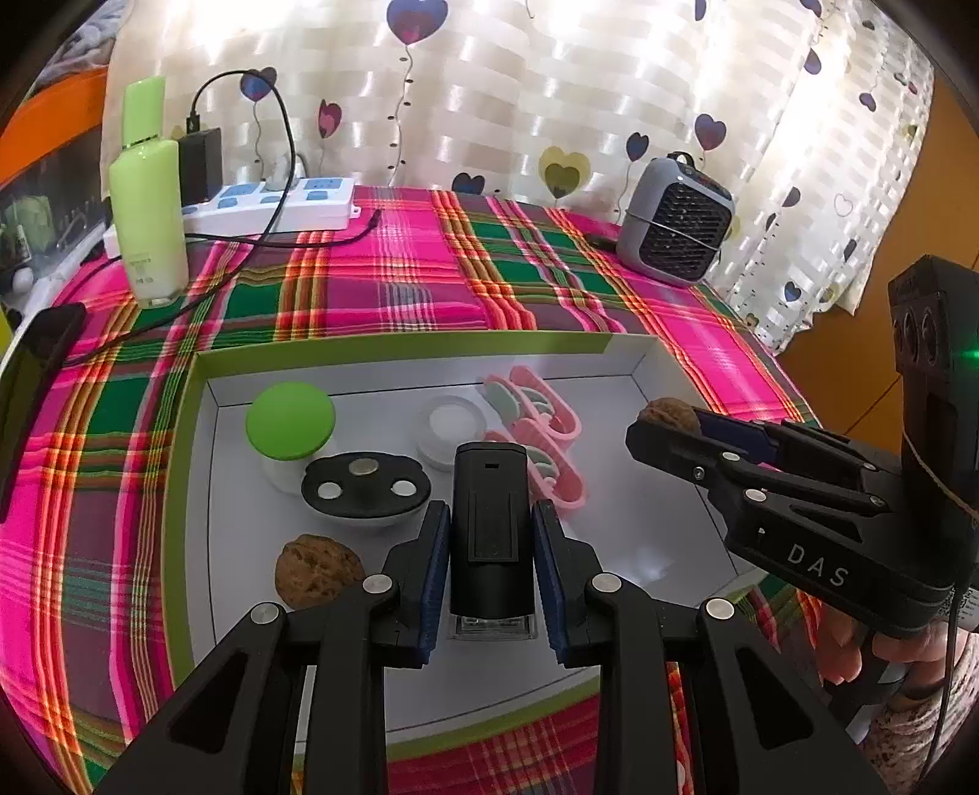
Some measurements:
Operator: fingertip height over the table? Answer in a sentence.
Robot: The tips are 1.7 cm up.
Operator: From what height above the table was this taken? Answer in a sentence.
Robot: The camera is at 13.6 cm.
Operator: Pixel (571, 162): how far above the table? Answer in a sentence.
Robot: Its height is 6.2 cm.
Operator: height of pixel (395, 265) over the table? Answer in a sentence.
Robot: Its height is 0.0 cm.
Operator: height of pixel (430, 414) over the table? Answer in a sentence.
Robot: Its height is 1.8 cm.
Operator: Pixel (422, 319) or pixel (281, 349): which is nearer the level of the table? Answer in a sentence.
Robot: It's pixel (422, 319).
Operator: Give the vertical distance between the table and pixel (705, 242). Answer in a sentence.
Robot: Its height is 6.6 cm.
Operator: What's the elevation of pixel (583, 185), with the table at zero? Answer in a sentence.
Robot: It's 3.6 cm up.
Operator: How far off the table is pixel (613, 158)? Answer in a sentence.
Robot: It's 9.0 cm up.
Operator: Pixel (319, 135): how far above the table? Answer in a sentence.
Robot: Its height is 5.4 cm.
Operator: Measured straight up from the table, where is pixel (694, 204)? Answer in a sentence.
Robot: Its height is 9.8 cm.
